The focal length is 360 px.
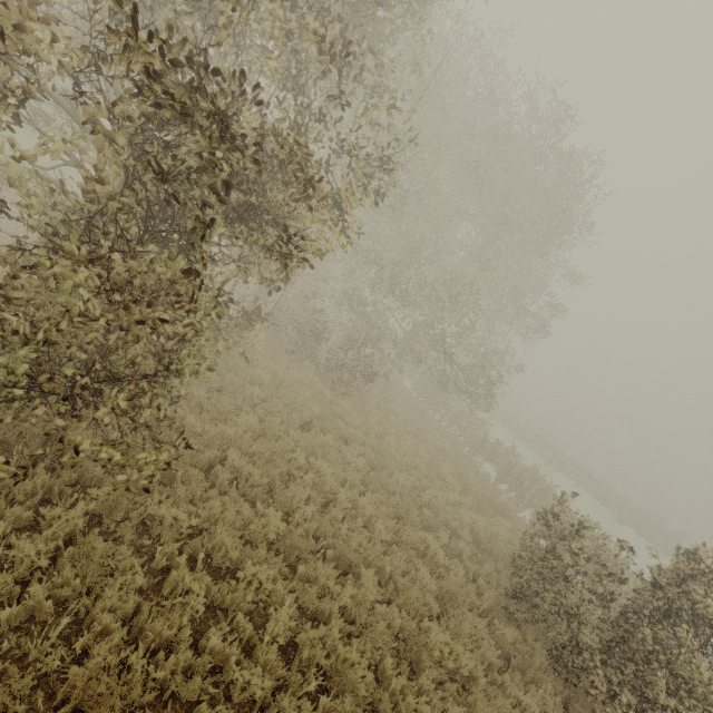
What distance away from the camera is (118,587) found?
13.6ft

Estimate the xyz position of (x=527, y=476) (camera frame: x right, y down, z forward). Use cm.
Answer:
(809, 566, 1686)

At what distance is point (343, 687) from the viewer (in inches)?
181

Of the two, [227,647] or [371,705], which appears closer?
[227,647]

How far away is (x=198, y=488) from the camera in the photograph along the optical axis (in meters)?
6.17

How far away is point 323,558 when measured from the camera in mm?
6766

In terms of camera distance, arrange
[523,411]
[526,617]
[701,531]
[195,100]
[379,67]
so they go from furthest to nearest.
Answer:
1. [701,531]
2. [523,411]
3. [526,617]
4. [379,67]
5. [195,100]

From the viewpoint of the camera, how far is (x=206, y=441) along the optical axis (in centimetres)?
720

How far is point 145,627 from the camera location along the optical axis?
4.00 metres

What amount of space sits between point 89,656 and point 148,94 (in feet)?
17.1

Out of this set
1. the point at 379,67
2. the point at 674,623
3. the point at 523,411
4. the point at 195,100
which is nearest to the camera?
the point at 195,100

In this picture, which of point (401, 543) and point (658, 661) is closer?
point (658, 661)

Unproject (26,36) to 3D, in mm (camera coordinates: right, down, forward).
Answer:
(-2624, -2544, 2832)

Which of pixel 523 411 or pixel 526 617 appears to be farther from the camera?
pixel 523 411

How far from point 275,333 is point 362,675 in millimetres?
11110

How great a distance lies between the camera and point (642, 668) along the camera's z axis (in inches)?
233

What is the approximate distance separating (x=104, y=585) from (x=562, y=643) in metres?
8.52

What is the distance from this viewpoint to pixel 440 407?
20797 mm

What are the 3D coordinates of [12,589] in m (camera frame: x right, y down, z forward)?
(-3.54, 2.40, 3.67)

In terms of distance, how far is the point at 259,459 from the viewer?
7.98m

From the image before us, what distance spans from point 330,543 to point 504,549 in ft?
22.8

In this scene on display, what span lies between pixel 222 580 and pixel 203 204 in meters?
5.10
